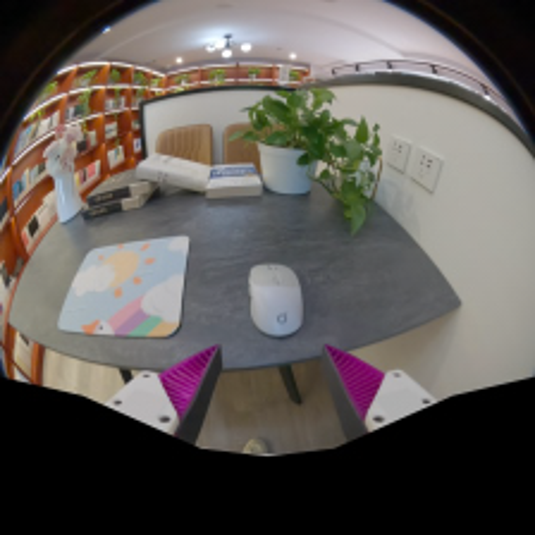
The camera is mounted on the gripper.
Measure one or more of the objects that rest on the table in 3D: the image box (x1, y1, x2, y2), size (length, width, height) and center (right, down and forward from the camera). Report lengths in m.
1. white computer mouse: [248, 265, 303, 337], [0.087, 0.059, 0.038], [0.009, 0.039, 0.252] m

